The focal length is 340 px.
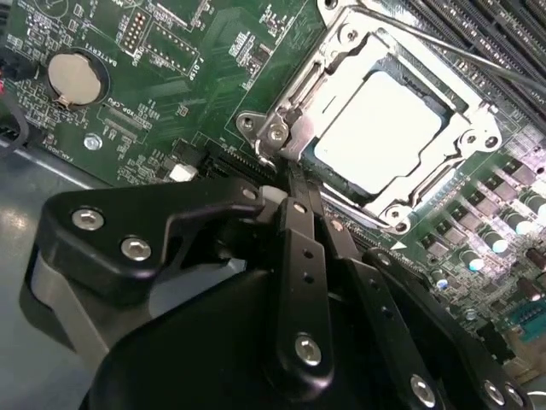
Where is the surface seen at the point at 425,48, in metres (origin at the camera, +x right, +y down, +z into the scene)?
(0.060, -0.060, 0.130)

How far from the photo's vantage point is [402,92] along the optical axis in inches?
5.19

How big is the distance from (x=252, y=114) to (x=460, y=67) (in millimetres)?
85

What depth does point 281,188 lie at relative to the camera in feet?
0.486

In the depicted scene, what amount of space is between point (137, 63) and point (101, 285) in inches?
3.97

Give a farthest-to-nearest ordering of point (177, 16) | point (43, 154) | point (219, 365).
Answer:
1. point (43, 154)
2. point (177, 16)
3. point (219, 365)

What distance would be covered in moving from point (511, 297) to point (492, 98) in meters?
0.126

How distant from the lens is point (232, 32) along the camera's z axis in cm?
12.9

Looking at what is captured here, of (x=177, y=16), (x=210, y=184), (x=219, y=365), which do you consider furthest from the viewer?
(x=177, y=16)

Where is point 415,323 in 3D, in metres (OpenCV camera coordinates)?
(0.042, 0.035, 0.098)

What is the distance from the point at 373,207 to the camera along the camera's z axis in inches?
6.32

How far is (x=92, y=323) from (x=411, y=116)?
131mm

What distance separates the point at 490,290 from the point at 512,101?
0.112 m

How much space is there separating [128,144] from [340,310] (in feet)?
0.383

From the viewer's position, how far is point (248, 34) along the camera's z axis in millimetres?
129

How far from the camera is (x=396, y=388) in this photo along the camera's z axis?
62 mm

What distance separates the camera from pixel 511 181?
0.159 metres

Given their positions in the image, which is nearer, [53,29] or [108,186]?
[53,29]

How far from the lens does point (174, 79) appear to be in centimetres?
13.7

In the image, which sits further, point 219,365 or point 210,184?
point 210,184

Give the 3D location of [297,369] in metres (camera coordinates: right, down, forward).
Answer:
(0.004, 0.029, 0.058)

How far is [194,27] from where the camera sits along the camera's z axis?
0.420ft

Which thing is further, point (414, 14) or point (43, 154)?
point (43, 154)
